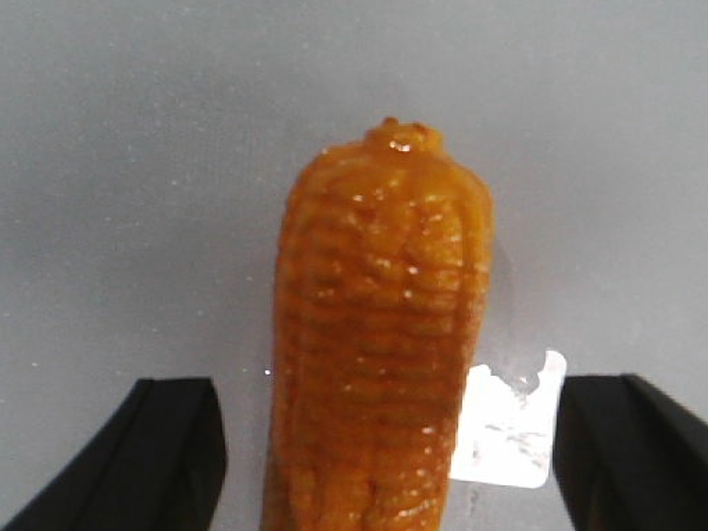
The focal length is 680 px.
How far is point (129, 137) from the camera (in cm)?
16.6
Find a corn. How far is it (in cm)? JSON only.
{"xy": [386, 233], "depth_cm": 12.3}
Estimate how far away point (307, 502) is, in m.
0.129
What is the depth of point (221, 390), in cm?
17.3
